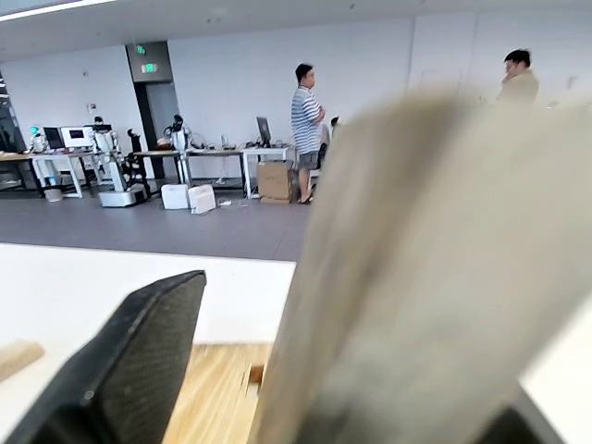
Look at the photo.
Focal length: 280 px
Q1. Tell me how far into the scene the spot at pixel (447, 307) sits, measured from the camera. [metres] Number only.
A1. 0.045

Q2. What is the Euclidean distance between the spot at pixel (178, 302) and the spot at pixel (157, 289)? [metres] Number only.
A2. 0.008

Q3. Let me know the depth of the spot at pixel (357, 253). [metres] Number only.
A3. 0.057

